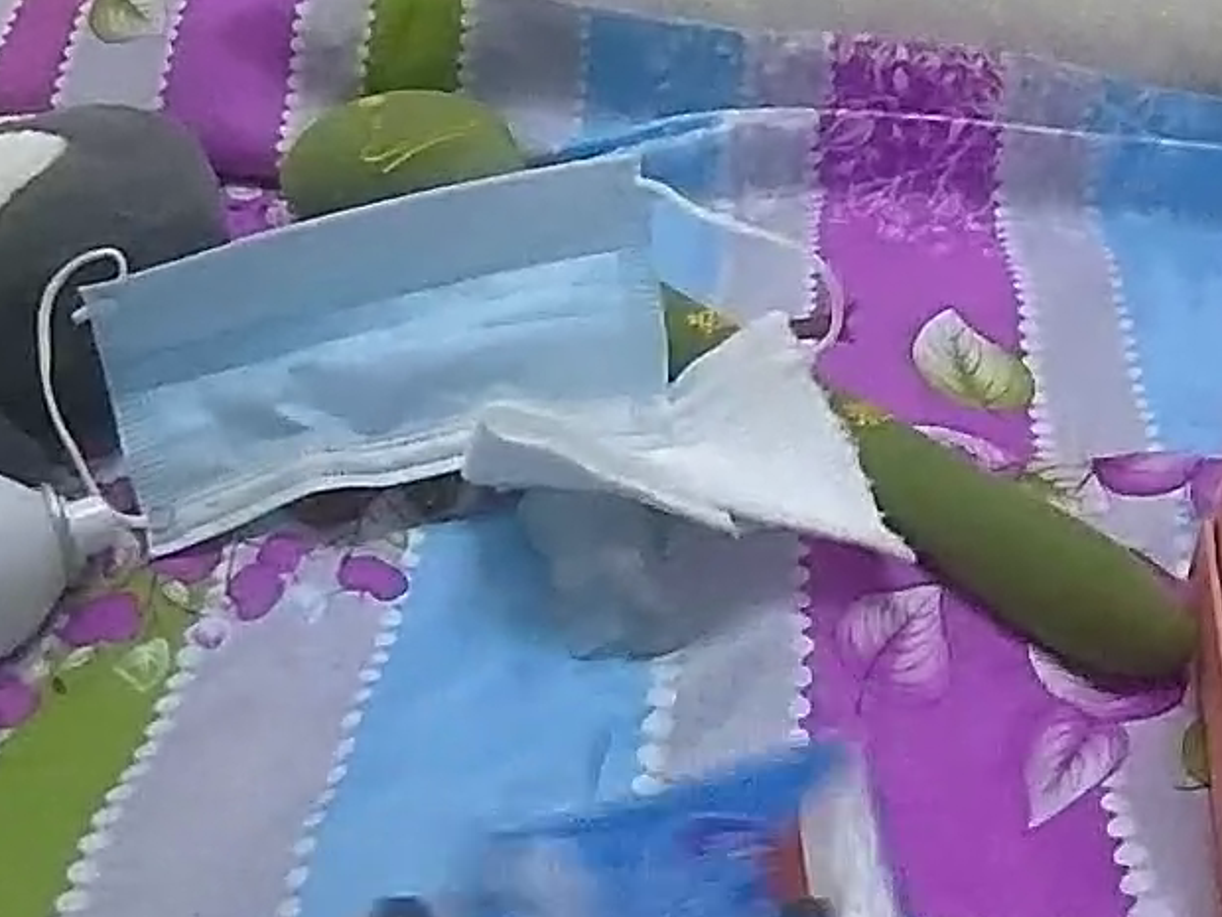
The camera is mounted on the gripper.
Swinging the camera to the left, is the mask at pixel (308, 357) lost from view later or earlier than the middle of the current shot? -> Later
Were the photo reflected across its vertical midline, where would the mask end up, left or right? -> Right
